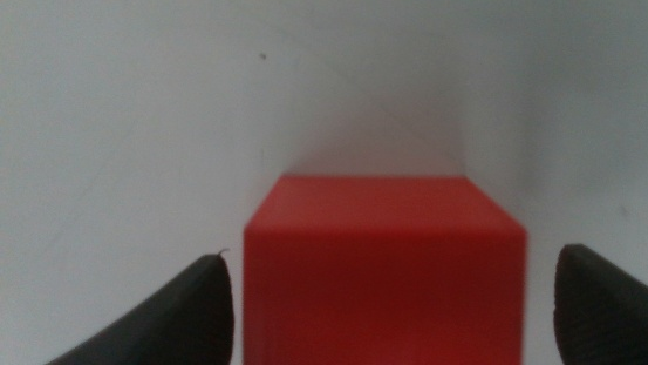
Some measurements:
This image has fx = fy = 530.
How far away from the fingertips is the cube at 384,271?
The cube at 384,271 is 0.017 m away.
